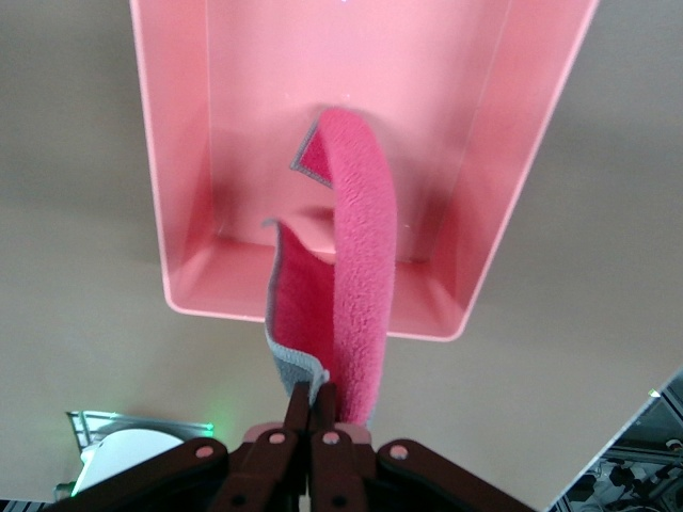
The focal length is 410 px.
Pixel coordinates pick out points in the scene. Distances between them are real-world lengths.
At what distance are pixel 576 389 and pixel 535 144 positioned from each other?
16.22 inches

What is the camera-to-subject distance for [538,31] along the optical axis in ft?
0.85

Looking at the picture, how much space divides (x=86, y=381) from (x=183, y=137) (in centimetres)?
40.1

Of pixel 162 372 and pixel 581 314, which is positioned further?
pixel 162 372

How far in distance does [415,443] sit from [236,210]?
0.32m

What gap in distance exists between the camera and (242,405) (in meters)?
0.55

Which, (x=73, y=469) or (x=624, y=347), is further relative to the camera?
(x=73, y=469)

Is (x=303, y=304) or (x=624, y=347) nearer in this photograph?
(x=303, y=304)

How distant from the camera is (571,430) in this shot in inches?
22.81

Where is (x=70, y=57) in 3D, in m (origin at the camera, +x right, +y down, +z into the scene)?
(-0.214, -0.158, 0.321)

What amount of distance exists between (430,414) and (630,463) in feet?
5.83

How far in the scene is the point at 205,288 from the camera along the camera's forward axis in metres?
0.35

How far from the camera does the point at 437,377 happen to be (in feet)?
1.71

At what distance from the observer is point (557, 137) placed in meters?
0.35

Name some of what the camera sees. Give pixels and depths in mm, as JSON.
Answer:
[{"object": "bin", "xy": [183, 192], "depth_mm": 312}, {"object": "cloth", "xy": [358, 277], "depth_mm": 169}]

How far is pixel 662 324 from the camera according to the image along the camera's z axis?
46.9cm

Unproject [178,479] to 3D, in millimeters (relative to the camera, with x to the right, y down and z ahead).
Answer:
(-40, 54, 99)

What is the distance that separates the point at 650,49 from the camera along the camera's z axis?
0.32 m
